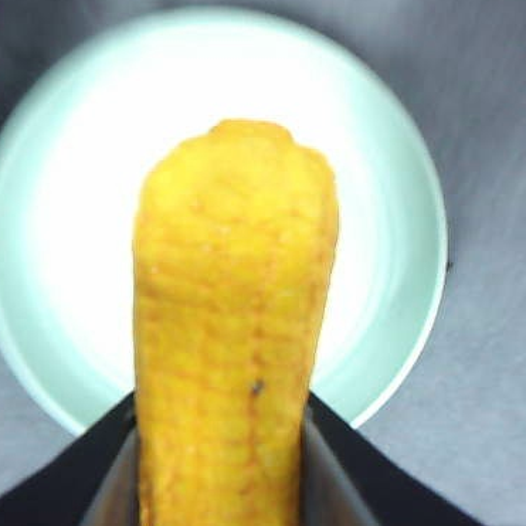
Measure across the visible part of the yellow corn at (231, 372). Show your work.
Actual size ≈ 2.9 cm
Endpoints: (136, 372), (309, 372)
Size in pixels = 309 - 136 = 173 px
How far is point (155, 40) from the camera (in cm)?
26.6
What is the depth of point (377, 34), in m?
0.29
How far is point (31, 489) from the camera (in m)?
0.09
